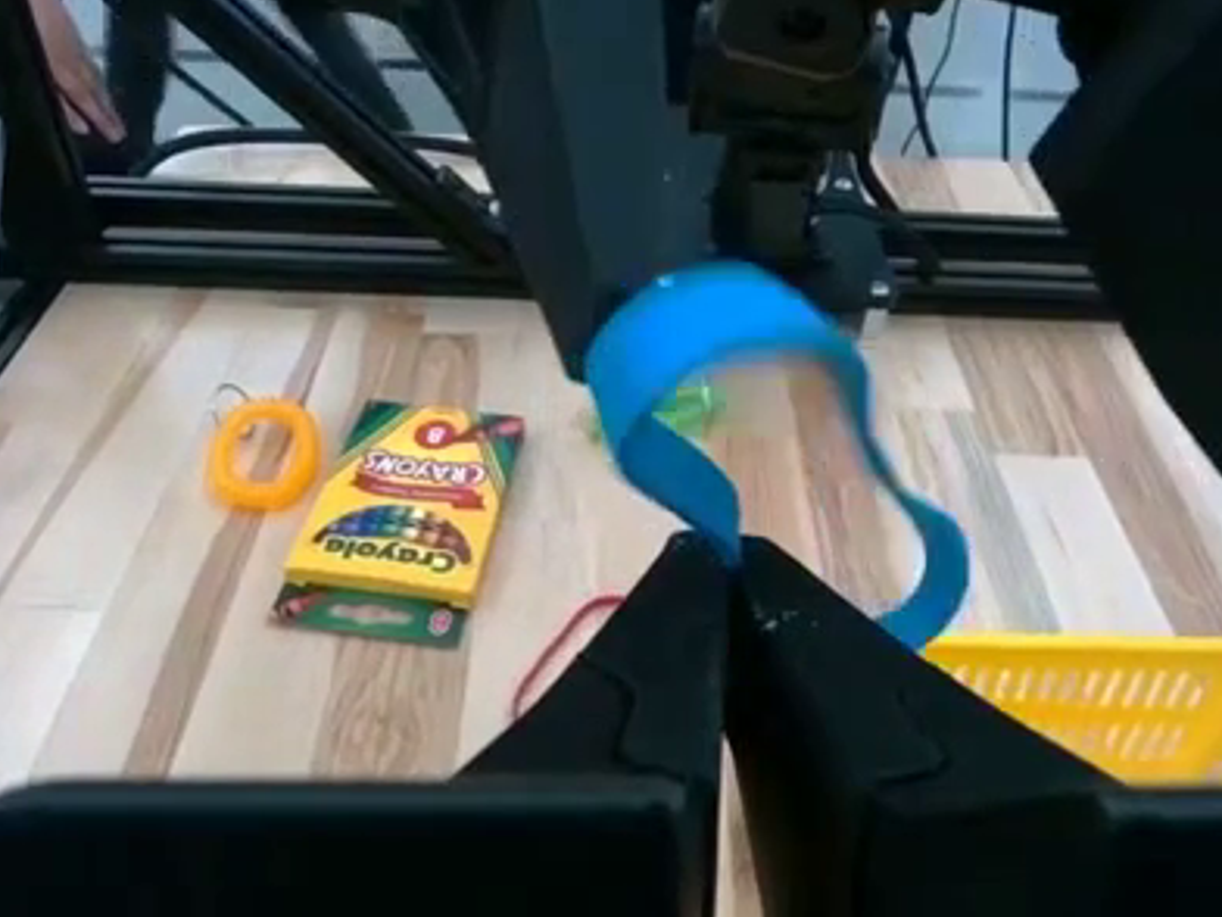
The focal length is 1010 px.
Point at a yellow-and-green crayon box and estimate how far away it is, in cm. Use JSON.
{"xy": [416, 491], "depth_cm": 40.2}
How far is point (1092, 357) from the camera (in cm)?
50.7
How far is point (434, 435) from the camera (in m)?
0.427
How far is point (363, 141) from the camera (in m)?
0.467
